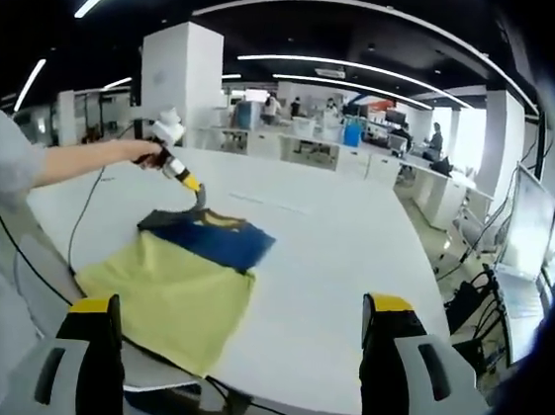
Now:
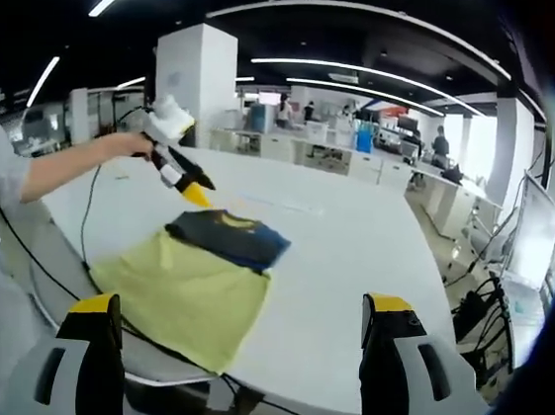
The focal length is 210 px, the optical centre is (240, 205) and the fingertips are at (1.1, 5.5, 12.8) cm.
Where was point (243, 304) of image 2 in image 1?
[227, 305]
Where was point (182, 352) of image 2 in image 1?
[166, 355]
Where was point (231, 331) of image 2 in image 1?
[216, 333]
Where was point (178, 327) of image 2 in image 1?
[162, 330]
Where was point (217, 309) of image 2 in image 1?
[200, 311]
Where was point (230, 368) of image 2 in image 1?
[215, 371]
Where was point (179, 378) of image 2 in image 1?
[163, 383]
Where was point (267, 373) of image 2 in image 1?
[253, 375]
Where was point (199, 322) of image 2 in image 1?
[183, 325]
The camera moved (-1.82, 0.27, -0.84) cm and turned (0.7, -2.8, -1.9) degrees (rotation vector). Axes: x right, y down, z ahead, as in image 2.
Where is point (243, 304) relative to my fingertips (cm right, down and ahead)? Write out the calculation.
Same point in image 1: (227, 305)
Lens distortion: small
With the camera's turn undone = (227, 305) rotated by (-0.7, 2.8, 1.9) degrees = (234, 308)
Shift in x = 234 - 243 = -9 px, too small to triangulate
Depth by eye ~ 35.4 cm
Right of the camera ~ 0.7 cm
Down from the camera ~ 18.2 cm
From the fingertips = (right, down, depth) - fingertips = (0.7, 18.2, 35.4) - (1.1, 5.5, 12.8) = (-0.4, 12.7, 22.6) cm
Between the fingers? no
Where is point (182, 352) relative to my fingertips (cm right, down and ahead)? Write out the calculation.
Same point in image 1: (166, 355)
Lens distortion: too large to triangulate
Depth by eye ~ 25.1 cm
Right of the camera ~ -8.7 cm
Down from the camera ~ 22.1 cm
From the fingertips = (right, down, depth) - fingertips = (-8.7, 22.1, 25.1) - (1.1, 5.5, 12.8) = (-9.8, 16.6, 12.3) cm
Between the fingers? no
